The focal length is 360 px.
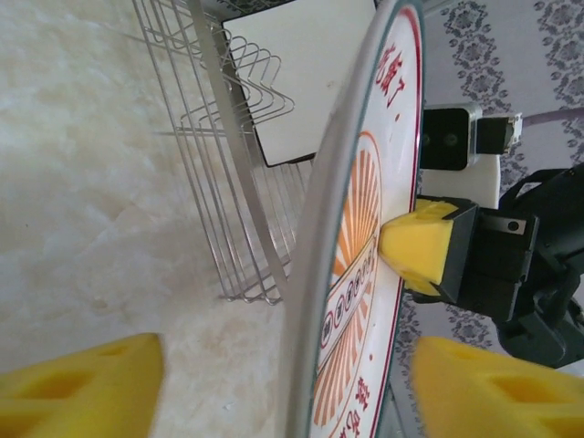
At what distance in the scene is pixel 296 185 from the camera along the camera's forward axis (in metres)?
0.66

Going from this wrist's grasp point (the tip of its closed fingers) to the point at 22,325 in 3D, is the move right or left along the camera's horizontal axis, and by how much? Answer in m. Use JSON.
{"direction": "left", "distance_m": 0.178}

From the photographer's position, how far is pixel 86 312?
0.28 meters

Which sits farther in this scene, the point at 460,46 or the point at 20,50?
the point at 460,46

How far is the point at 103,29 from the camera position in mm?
356

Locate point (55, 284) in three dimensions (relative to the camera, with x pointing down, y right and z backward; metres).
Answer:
(0.046, -0.171, -0.263)

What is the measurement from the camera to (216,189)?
17.92 inches

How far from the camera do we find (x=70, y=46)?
320 millimetres

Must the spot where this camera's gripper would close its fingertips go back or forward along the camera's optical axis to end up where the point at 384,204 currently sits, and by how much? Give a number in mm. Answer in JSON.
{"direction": "forward", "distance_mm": 83}

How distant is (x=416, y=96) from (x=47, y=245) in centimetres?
26.9

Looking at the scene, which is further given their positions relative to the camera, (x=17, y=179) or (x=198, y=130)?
(x=198, y=130)

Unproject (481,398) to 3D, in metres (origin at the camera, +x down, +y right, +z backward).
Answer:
(0.032, 0.035, -0.064)

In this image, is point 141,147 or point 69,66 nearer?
point 69,66

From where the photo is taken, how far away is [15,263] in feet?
0.80

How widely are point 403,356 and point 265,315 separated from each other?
486mm

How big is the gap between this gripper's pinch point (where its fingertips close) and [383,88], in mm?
95

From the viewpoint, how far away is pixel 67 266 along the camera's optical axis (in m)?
0.27

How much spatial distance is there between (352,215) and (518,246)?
0.14 m

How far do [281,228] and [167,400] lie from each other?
301 mm

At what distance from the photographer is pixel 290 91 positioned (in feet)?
1.64

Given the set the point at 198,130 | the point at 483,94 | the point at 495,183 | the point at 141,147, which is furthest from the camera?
the point at 483,94

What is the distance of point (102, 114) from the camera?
1.093 ft

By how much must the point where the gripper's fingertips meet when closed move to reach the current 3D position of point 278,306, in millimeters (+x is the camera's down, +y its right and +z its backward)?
(87, -11, -423)

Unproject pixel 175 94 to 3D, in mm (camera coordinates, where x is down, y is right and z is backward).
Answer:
(-153, -133, -430)

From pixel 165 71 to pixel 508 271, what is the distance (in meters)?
0.40

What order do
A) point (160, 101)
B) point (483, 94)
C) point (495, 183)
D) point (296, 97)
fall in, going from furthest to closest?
point (483, 94)
point (296, 97)
point (160, 101)
point (495, 183)

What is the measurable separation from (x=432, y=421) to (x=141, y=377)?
69 millimetres
